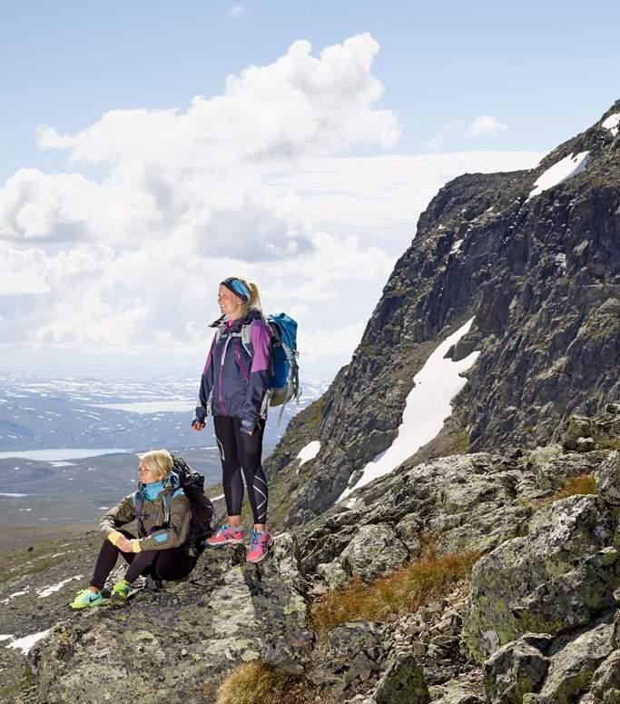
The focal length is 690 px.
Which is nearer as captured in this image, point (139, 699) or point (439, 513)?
point (139, 699)

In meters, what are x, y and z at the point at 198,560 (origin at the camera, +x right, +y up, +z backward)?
(-2.06, -3.84, -12.83)

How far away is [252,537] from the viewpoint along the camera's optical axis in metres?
13.0

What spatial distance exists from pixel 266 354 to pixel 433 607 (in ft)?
15.9

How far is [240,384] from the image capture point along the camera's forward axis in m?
12.3

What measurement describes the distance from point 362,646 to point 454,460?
7.37m

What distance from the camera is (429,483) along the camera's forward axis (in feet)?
50.9

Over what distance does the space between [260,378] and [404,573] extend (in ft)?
13.3

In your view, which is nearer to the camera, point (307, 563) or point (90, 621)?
point (90, 621)

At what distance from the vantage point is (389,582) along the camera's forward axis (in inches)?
446

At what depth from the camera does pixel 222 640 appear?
10.9 metres

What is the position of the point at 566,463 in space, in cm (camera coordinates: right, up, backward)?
(512, -222, -1383)

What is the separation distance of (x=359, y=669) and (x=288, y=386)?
4731mm

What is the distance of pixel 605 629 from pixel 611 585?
71cm

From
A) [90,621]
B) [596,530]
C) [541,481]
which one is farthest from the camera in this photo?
[541,481]

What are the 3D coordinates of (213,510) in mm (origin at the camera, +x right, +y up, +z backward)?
(-1784, -2929, -12867)

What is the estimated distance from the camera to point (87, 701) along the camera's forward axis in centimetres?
1009

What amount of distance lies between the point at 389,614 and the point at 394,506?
4898 mm

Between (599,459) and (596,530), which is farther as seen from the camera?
(599,459)

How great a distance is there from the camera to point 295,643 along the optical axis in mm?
10477

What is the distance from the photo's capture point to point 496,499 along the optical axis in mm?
13961

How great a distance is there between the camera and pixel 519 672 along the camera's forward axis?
7.44 meters

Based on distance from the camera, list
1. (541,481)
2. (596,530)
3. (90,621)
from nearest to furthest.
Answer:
(596,530) → (90,621) → (541,481)
